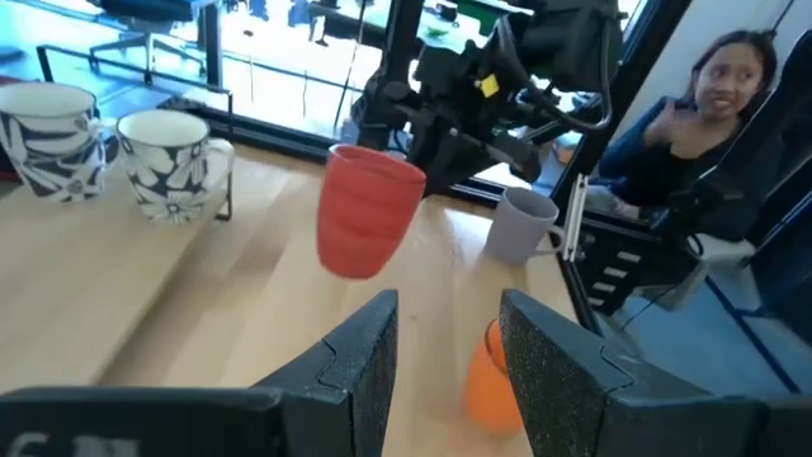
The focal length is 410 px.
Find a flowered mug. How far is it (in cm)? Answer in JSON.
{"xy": [170, 147], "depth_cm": 40.4}
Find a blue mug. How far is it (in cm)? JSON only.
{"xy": [52, 127], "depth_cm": 39.0}
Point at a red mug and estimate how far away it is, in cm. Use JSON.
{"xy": [373, 188], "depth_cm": 32.5}
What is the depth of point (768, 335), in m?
2.105
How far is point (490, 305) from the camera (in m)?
0.564
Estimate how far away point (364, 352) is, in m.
0.070
